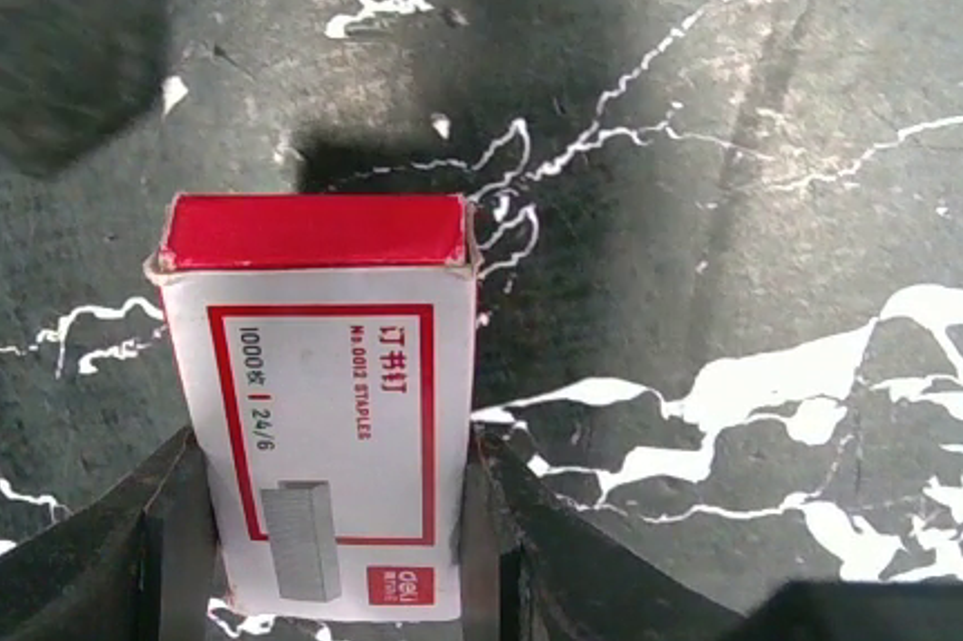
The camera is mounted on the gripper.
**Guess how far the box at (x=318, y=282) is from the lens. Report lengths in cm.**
About 11.1 centimetres

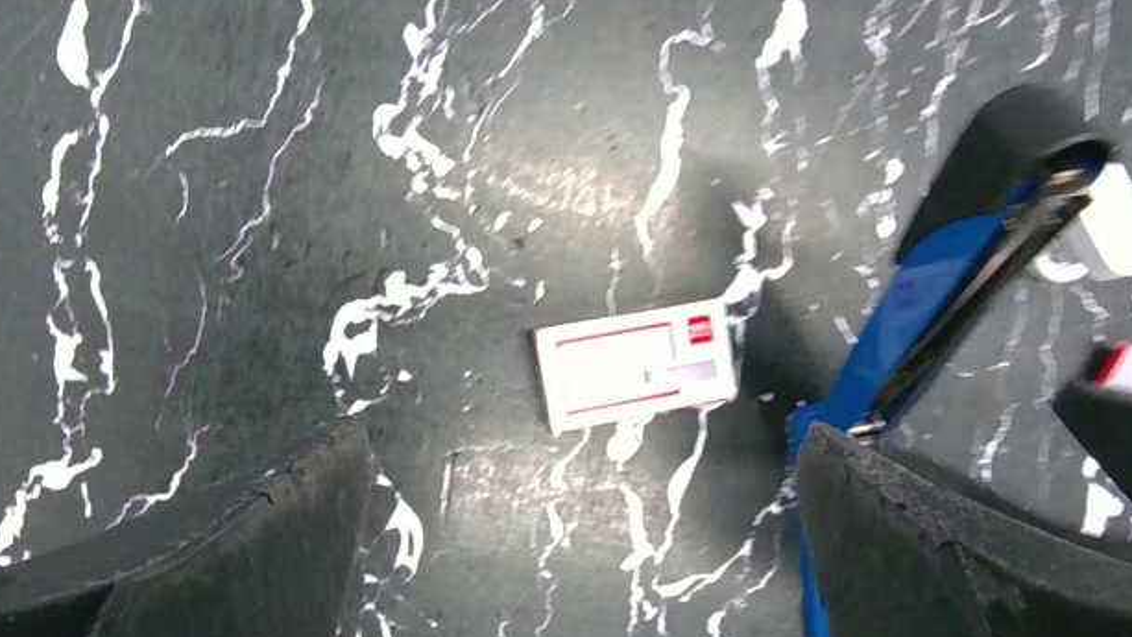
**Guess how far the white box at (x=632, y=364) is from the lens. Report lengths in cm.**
About 28.2 centimetres

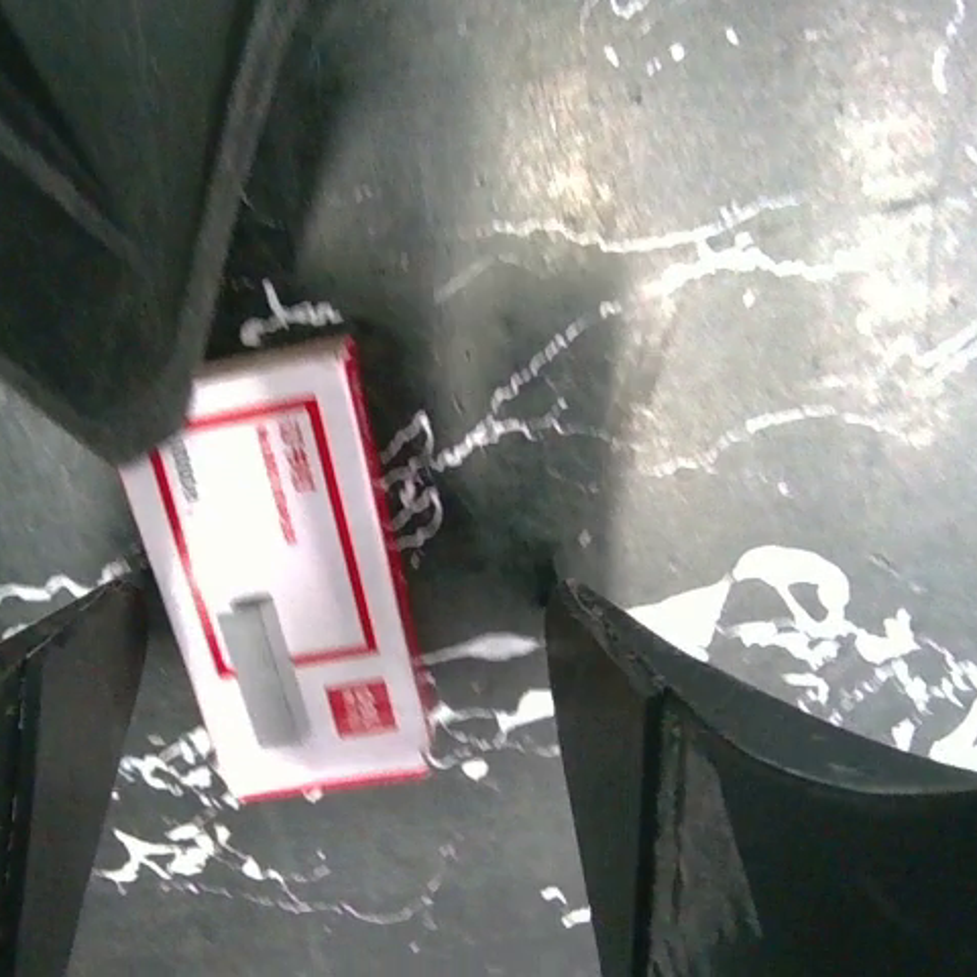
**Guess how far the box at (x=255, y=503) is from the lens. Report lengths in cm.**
About 13.5 centimetres

